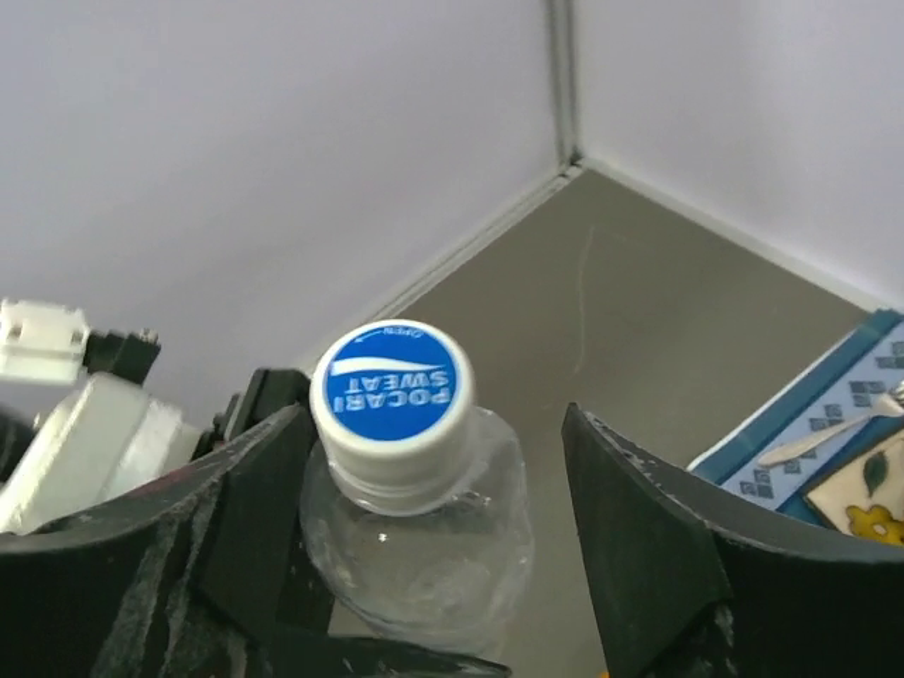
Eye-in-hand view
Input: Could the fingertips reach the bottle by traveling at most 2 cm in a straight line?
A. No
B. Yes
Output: A
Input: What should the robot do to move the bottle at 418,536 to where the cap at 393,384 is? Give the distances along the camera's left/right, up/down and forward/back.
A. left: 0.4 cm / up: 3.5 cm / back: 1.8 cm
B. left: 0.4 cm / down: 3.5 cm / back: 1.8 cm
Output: A
